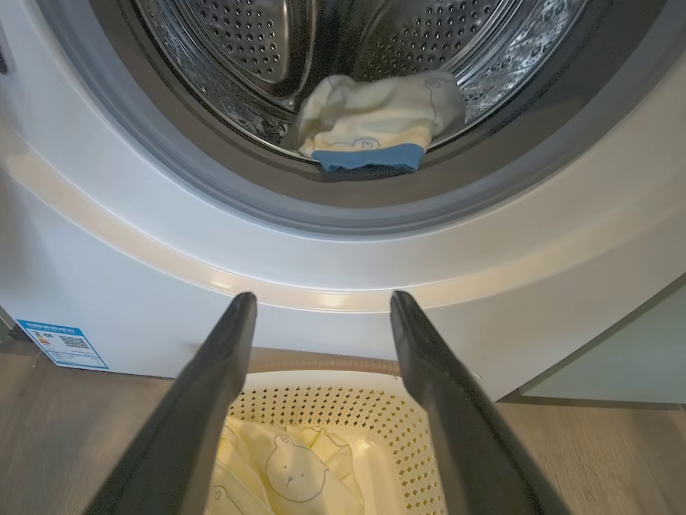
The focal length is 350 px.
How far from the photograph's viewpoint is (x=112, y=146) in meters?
0.214

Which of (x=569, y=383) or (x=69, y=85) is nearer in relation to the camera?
(x=69, y=85)

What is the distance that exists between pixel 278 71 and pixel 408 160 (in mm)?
335

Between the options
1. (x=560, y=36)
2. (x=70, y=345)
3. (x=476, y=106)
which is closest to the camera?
(x=560, y=36)

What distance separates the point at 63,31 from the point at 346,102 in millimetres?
215

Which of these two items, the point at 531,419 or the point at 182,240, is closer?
the point at 182,240

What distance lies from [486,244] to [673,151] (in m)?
0.128

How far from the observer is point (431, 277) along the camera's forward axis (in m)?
0.313

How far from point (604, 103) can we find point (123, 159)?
29.6 cm

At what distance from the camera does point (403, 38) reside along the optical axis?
1.614 feet

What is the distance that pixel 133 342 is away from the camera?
372 mm

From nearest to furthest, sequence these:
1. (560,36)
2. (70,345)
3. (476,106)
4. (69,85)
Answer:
(69,85) < (560,36) < (476,106) < (70,345)

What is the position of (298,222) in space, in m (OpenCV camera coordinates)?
(-0.034, -0.027, 0.268)

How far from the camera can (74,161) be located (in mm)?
220

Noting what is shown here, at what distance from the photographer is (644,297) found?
0.313m

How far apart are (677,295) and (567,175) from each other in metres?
0.187

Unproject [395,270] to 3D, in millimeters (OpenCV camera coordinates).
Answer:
(45, 11, 308)

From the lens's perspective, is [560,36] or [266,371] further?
[266,371]

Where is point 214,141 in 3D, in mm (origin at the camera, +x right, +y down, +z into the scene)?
(-94, -85, 250)

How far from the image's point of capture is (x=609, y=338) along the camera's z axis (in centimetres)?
37.0

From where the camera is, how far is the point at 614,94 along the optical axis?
195 mm

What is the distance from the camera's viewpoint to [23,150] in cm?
20.8

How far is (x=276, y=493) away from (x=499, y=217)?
13.10 inches
